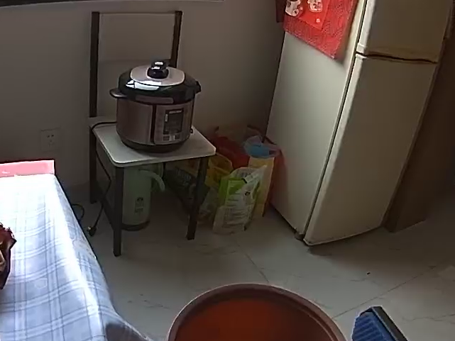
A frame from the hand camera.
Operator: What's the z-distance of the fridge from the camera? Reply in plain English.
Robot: 1.48 m, roughly.
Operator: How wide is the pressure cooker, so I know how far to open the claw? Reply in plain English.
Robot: 0.27 m wide.
